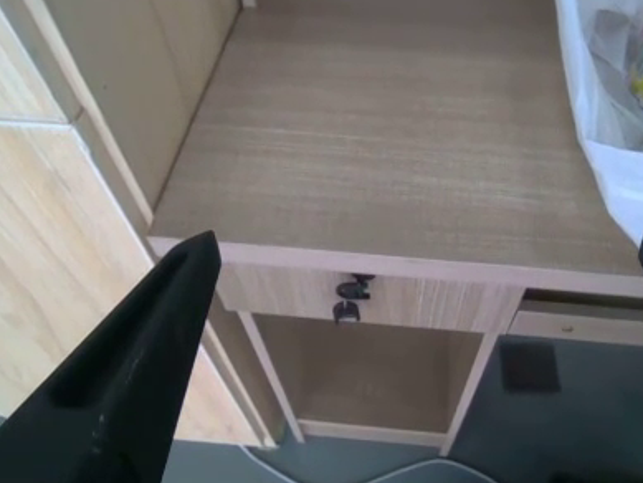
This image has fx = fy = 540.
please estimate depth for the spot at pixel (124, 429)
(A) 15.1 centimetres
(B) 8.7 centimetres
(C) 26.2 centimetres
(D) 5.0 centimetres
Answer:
(B)
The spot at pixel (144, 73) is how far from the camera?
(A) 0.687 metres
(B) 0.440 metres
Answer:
(B)
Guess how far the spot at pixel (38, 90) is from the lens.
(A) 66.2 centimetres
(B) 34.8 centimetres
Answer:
(B)
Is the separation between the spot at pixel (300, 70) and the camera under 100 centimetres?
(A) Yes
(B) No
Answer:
(A)
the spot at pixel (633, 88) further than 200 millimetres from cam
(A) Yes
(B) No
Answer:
(A)
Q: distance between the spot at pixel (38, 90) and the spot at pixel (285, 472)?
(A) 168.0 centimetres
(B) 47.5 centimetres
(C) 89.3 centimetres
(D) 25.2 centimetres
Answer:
(C)
